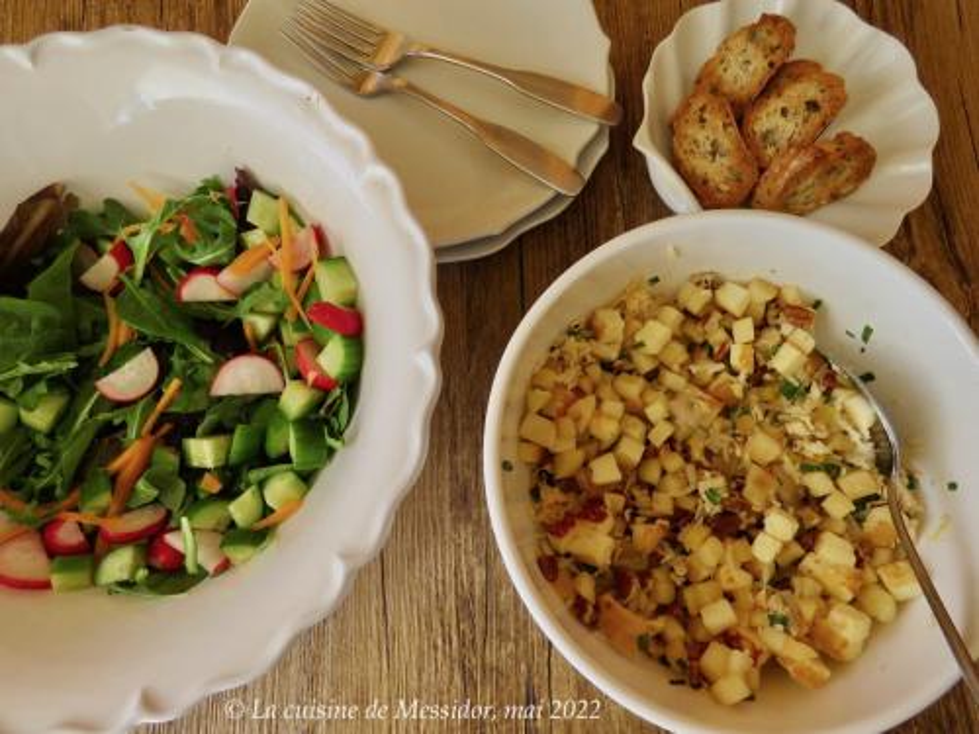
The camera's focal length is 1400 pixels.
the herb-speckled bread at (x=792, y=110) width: 4.0 centimetres.
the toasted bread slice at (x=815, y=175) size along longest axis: 7.4 centimetres.
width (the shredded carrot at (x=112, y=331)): 0.4 centimetres.
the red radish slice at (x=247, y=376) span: 3.7 centimetres.
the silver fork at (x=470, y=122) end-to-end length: 19.8 centimetres.
